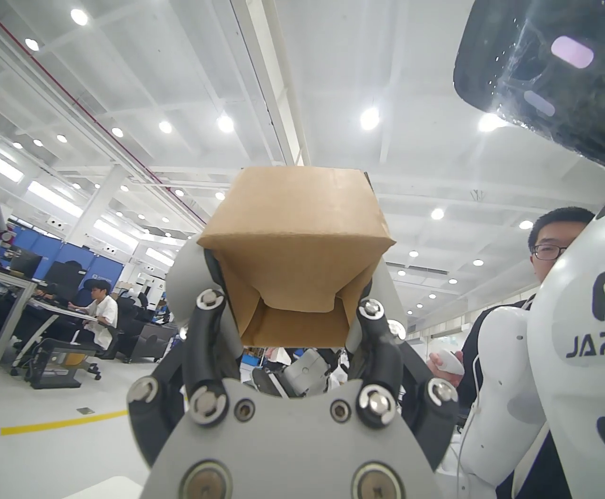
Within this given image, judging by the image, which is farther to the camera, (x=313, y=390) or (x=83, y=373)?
(x=83, y=373)

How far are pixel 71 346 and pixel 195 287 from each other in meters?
3.239

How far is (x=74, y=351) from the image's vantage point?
2.189 meters

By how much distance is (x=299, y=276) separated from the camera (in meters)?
0.108

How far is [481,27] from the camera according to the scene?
202 millimetres

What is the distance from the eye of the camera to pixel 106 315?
2562 mm

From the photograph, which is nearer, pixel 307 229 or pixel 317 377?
pixel 307 229

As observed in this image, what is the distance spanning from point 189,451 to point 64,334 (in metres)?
3.458

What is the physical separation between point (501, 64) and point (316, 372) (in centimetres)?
41.6

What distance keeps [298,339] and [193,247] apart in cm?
7.9

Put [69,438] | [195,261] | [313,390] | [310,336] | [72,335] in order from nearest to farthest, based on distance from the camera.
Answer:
[195,261], [310,336], [313,390], [69,438], [72,335]

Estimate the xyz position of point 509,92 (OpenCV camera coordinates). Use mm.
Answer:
(227, -170, 216)

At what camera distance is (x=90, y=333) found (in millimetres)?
2491

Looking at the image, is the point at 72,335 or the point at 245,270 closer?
the point at 245,270

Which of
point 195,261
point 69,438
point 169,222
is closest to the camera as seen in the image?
point 195,261

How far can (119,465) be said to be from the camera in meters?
1.342

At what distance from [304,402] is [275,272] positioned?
57 mm

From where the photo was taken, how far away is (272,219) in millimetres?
93

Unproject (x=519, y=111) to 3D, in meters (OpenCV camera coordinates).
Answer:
(0.241, -0.152, 0.219)

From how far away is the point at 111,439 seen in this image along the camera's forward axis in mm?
1575

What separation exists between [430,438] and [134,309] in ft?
14.357

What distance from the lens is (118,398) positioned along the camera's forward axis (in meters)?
2.248

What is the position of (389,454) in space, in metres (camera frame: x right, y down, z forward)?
(0.023, 0.050, 0.053)
